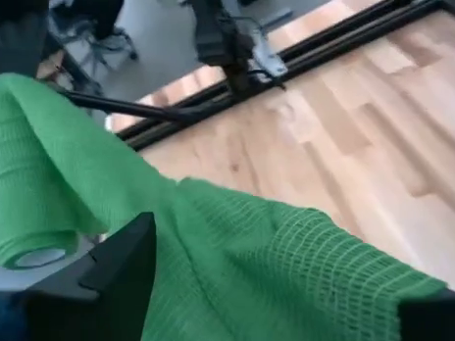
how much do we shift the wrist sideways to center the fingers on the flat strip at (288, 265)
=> right 18 mm
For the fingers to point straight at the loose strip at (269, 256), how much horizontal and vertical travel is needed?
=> right 14 mm, down 2 mm
